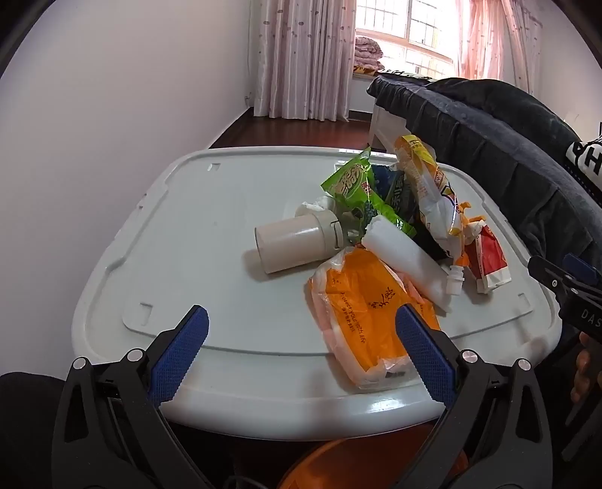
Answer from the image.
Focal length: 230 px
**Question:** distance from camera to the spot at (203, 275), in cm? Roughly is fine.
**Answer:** The depth is 22 cm.

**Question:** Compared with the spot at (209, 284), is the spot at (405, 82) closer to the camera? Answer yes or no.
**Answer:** No

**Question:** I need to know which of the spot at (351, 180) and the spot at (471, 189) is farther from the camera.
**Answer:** The spot at (471, 189) is deeper.

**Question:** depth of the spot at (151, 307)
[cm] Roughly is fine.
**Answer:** About 18 cm.

